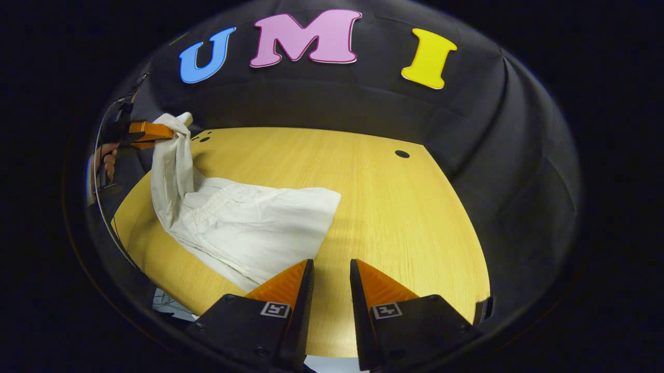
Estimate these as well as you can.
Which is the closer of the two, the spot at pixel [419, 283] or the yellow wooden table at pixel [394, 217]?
The spot at pixel [419, 283]
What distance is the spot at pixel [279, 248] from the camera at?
226mm
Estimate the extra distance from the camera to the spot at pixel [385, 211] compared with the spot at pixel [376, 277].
227mm
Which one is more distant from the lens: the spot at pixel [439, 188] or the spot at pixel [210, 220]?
The spot at pixel [439, 188]
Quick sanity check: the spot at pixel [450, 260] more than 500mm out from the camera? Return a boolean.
False
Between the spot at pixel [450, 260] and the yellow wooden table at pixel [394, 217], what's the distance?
160mm
